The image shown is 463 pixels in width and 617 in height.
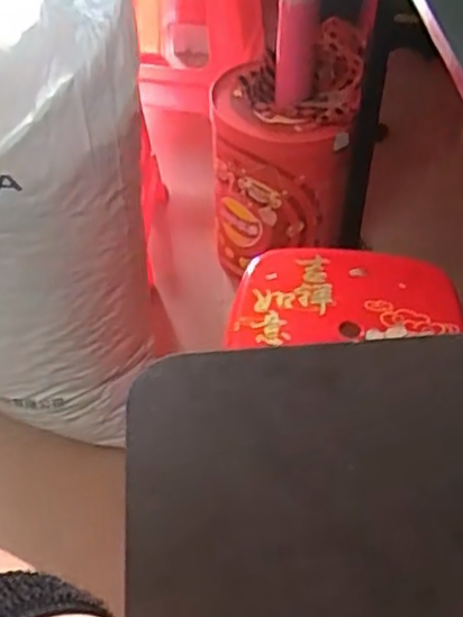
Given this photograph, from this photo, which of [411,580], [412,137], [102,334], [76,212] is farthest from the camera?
[412,137]

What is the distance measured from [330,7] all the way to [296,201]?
306 mm

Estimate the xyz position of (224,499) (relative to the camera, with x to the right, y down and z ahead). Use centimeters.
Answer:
(-0.3, 8.9, 35.4)

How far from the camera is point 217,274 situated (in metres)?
1.592

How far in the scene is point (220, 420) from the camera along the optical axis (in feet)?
1.245

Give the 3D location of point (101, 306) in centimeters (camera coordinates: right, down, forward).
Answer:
(-17.1, -0.2, 103.2)

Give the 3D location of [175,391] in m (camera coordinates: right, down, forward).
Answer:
(-0.028, 0.042, 0.388)

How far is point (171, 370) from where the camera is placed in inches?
15.59

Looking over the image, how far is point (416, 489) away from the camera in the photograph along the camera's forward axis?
35.2 centimetres

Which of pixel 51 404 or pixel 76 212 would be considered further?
pixel 51 404

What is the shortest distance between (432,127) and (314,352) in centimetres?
140.5

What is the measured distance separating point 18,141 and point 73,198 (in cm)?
10.2

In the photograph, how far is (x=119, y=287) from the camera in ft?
3.379

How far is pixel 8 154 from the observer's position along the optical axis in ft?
2.757

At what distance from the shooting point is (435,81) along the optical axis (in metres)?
1.599

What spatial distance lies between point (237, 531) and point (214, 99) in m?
1.021

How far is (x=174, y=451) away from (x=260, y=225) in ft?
3.136

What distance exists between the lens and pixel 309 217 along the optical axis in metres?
1.310

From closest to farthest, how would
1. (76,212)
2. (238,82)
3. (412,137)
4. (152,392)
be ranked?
(152,392)
(76,212)
(238,82)
(412,137)

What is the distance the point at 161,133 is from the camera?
1561 millimetres

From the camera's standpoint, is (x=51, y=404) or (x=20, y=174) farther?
(x=51, y=404)

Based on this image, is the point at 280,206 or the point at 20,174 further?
the point at 280,206

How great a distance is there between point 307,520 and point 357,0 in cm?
103.5
